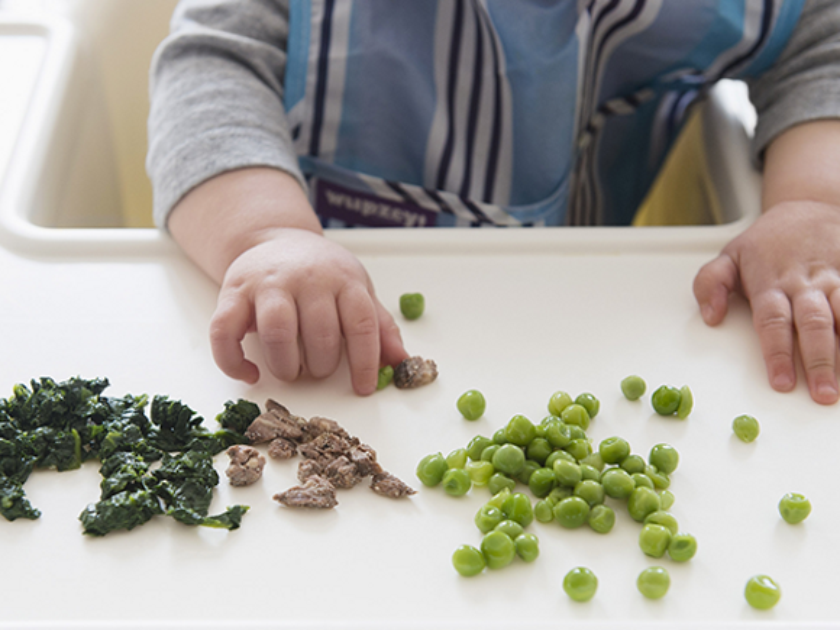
Along whichever side is longest, how long is the pile of green peas in inches? Reply in plain English.
About 2.7 in, I think.

Estimate the distance from the camera to the pile of green peas. [inches] Reply in plain English.
The camera is 13.7 in from the pile of green peas.

